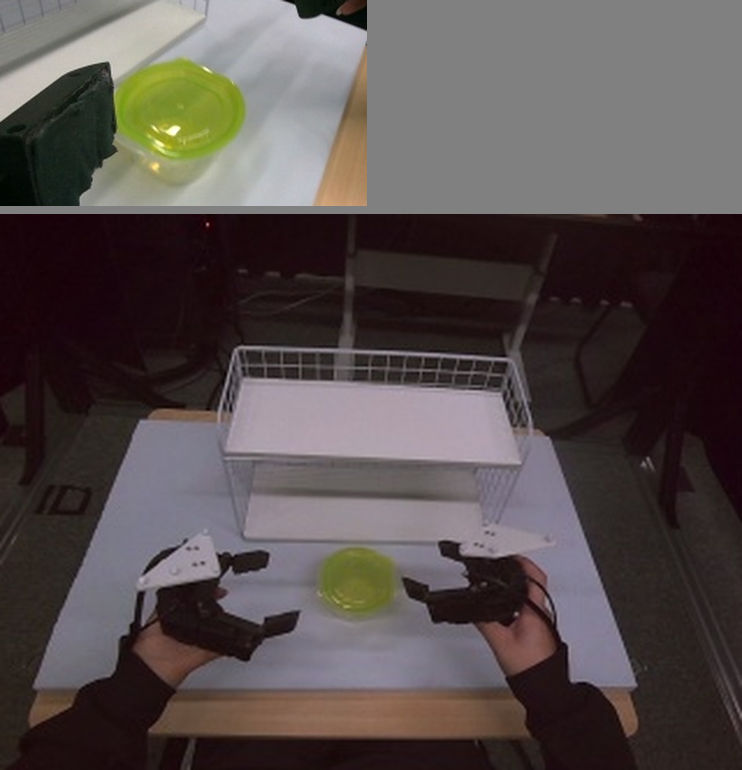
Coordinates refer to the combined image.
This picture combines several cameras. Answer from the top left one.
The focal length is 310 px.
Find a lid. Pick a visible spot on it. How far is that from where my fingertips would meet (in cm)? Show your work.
Where the fingertips would meet: pixel (252, 87), depth ≈ 11.4 cm
Lid: pixel (179, 107), depth ≈ 25.6 cm
Ahead = object depth − fingertip depth = 25.6 − 11.4 = 14.2 cm
Right of the fingertips ≈ -4.8 cm
Down from the fingertips ≈ 2.6 cm
Distance = √(ahead² + right² + down²) = √(14.2² + (-4.8)² + 2.6²) = 15.2 cm
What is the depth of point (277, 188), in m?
0.273
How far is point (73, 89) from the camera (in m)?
0.076
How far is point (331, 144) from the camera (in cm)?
32.4
